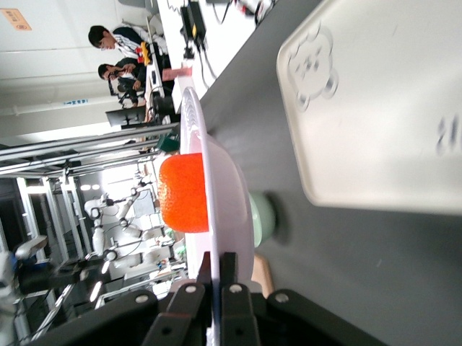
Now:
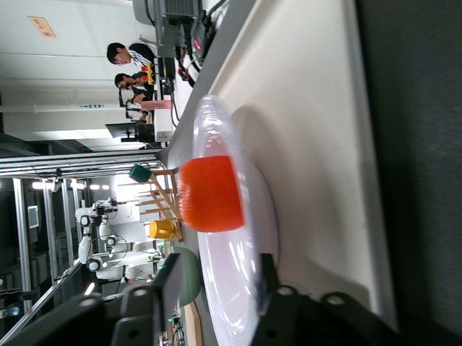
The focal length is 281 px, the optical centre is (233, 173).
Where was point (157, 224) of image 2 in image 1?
hidden
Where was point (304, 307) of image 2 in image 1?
on the gripper
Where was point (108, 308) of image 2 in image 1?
on the gripper
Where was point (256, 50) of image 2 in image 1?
out of view
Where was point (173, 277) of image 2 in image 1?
on the gripper
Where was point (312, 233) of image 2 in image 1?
out of view
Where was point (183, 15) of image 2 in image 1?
out of view
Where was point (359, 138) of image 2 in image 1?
out of view
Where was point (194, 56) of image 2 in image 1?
out of view
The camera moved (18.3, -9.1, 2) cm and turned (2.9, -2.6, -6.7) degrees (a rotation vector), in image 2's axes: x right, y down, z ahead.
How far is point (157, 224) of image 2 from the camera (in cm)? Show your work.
In image 1: hidden, so can't triangulate
Estimated depth ≈ 101.4 cm
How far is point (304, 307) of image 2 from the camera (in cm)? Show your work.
In image 1: it moves with the camera, so can't triangulate
Estimated depth ≈ 11.2 cm
